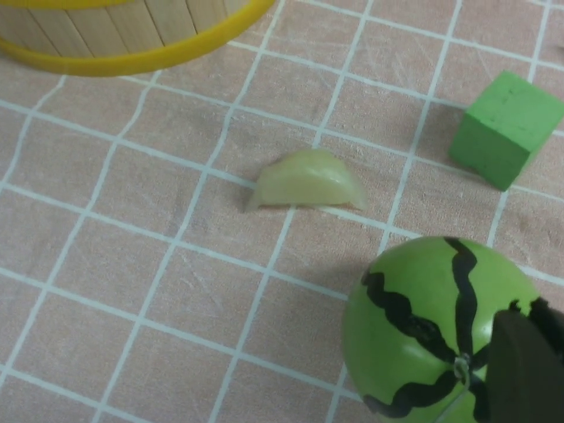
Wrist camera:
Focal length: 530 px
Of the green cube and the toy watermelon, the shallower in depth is the toy watermelon.
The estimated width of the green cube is 1.4 inches.
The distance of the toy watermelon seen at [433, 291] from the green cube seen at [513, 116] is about 4.2 inches.
